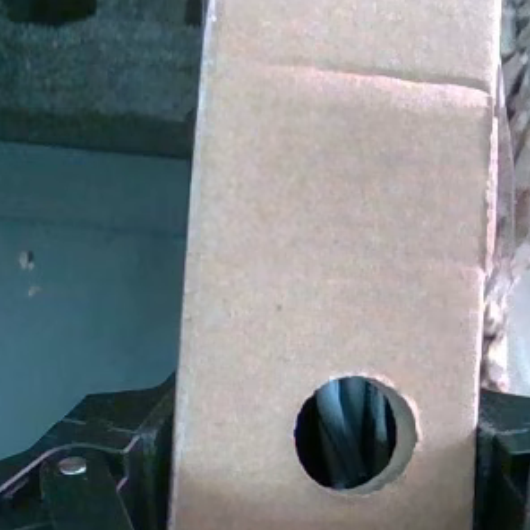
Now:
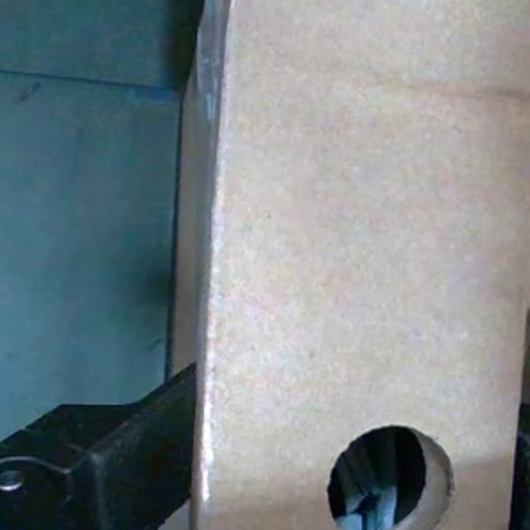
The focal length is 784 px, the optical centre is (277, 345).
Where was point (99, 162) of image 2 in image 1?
[149, 276]
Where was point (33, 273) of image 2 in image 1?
[109, 339]
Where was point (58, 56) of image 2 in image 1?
[129, 218]
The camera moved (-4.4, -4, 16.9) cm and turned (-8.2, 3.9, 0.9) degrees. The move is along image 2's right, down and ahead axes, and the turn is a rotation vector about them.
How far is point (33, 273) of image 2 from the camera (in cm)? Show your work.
Same point in image 1: (109, 339)
Lens distortion: small
Corrected for the turn = (109, 339) rotated by (8.2, -3.9, -0.9) degrees = (49, 228)
Parallax in y = 228 - 273 = -45 px
Pixels from centre = 228 - 345 = -117 px
Depth = (focal length * move down - pixels from centre * move ahead) / parallax = (784 * (-4) - (-117) * 16.9) / (-45) = (-3136 - (-1977.3)) / (-45) = -1158.7 / (-45) = 25.7 cm
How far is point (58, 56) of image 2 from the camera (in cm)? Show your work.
Same point in image 1: (129, 218)
Lens distortion: small
Corrected for the turn = (129, 218) rotated by (8.2, -3.9, -0.9) degrees = (64, 99)
Parallax in y = 99 - 56 = 43 px
Pixels from centre = 99 - 345 = -246 px
Depth = (focal length * move down - pixels from centre * move ahead) / parallax = (784 * (-4) - (-246) * 16.9) / 43 = (-3136 - (-4157.4)) / 43 = 1021.4 / 43 = 23.8 cm
